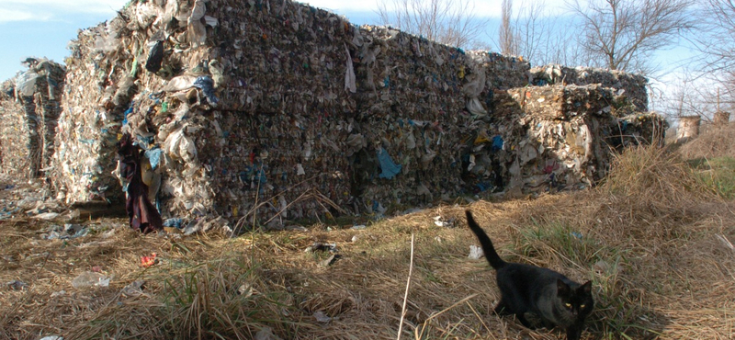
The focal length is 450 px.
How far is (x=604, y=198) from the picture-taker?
162 inches

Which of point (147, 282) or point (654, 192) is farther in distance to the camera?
point (654, 192)

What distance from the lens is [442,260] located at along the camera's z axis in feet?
11.1

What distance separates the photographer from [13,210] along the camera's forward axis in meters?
5.57

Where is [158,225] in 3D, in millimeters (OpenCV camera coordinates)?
(-2011, 535, 4281)

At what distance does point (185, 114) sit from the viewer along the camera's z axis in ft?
13.5

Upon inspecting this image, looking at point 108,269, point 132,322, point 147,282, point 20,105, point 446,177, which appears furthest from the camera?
point 20,105

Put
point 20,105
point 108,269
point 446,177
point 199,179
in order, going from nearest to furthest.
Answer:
point 108,269
point 199,179
point 446,177
point 20,105

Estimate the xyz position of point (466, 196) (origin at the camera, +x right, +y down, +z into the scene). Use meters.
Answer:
(1.50, 0.40, 6.75)

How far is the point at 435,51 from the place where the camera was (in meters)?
6.76

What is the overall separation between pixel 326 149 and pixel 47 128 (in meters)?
6.37

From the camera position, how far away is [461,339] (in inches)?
83.4

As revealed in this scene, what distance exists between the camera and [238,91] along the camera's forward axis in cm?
433

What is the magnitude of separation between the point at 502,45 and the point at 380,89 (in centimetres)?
1415

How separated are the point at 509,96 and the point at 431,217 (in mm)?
3330

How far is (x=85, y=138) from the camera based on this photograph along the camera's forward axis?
18.2 feet

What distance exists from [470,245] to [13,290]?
3153 millimetres

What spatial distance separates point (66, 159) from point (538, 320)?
20.7 feet

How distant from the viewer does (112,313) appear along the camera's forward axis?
80.2 inches

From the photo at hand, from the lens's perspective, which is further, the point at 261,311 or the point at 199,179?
the point at 199,179

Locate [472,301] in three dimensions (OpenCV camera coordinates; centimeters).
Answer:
(61, 77, 259)

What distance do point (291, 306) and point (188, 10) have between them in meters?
3.11

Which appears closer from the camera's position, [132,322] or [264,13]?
[132,322]
